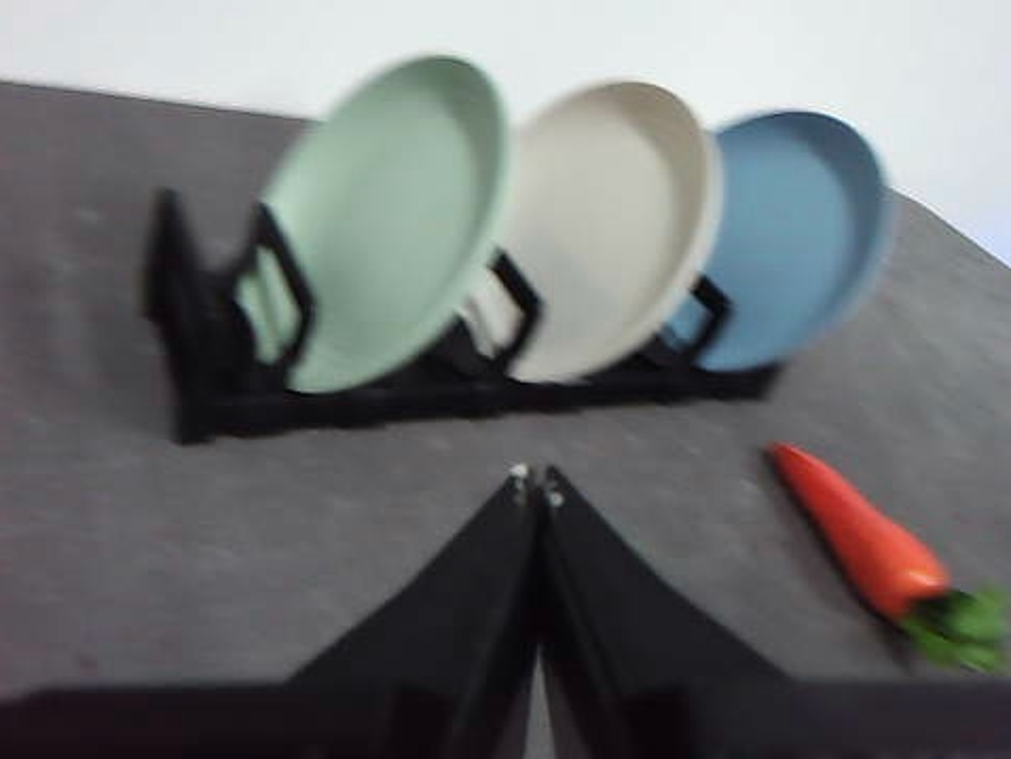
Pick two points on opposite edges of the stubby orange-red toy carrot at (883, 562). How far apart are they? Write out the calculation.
Physical size ≈ 4.2 cm
Endpoints: (859, 595), (906, 532)
Size in the image = sqrt((906 - 859)^2 + (595 - 532)^2) = 79 px
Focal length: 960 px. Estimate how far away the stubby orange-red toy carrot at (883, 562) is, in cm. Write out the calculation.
Depth = focal length * physical size / size in the image = 960 * 4.2 / 79 = 51.0 cm
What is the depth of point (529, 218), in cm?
62.0
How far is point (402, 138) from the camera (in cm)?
56.3
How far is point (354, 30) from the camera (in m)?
0.828
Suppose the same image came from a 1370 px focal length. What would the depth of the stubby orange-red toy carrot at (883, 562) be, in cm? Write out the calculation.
Depth = focal length * physical size / size in the image = 1370 * 4.2 / 79 = 72.8 cm
